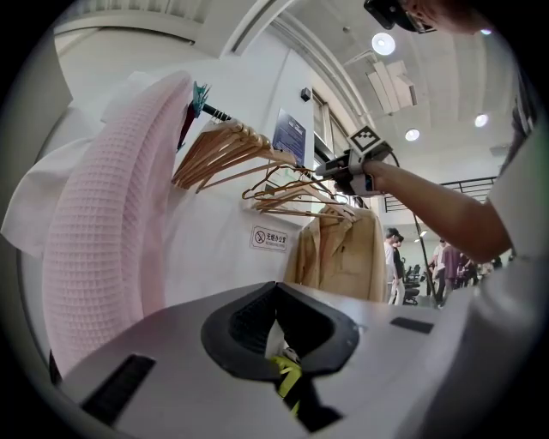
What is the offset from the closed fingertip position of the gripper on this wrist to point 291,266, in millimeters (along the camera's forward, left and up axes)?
(661, -93, -238)

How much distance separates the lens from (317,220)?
0.734 meters

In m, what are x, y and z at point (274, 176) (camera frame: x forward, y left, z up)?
(0.715, 0.005, 0.246)

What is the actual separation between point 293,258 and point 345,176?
61.1 centimetres

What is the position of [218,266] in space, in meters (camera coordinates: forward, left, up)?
(0.527, 0.250, -0.208)

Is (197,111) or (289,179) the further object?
(289,179)

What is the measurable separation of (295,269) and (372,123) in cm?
486.4

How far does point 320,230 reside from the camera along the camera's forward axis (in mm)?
741

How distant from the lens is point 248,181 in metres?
0.632

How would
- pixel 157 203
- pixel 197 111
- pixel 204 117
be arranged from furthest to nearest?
1. pixel 204 117
2. pixel 197 111
3. pixel 157 203

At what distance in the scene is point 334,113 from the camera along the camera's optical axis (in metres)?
2.840

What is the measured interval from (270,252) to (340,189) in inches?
20.15

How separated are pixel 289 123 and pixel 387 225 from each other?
4.941 metres

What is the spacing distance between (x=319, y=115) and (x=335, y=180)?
3.399 metres

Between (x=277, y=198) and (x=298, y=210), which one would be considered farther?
(x=298, y=210)

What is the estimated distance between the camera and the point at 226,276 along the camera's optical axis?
54.4cm

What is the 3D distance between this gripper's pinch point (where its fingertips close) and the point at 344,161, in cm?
30.4

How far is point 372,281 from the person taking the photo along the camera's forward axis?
42.2 cm

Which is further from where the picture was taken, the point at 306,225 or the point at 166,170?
the point at 306,225

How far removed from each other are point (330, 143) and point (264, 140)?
8.402ft

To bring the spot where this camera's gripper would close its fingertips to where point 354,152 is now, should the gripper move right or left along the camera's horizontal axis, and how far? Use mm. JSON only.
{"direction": "right", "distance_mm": 169}

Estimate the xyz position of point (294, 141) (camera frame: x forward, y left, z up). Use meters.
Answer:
(0.878, -0.147, 0.587)

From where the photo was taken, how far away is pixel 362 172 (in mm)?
248

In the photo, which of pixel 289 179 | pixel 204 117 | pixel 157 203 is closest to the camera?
pixel 157 203

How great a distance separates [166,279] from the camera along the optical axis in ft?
1.259

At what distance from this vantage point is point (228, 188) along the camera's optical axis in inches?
23.01

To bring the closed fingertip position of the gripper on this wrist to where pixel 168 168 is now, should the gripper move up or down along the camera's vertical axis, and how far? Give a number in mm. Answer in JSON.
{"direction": "up", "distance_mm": 145}
